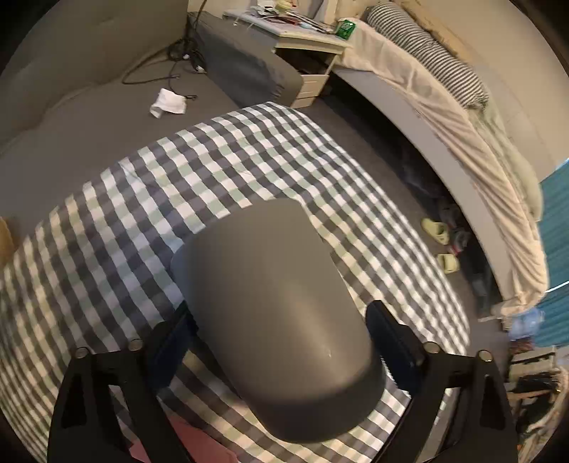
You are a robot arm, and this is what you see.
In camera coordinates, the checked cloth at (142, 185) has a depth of 124mm.
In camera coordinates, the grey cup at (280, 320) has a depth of 69mm.
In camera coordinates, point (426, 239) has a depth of 1036mm.
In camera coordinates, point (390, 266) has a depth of 171mm.
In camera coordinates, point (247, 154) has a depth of 163mm.
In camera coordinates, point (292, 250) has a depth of 77mm.
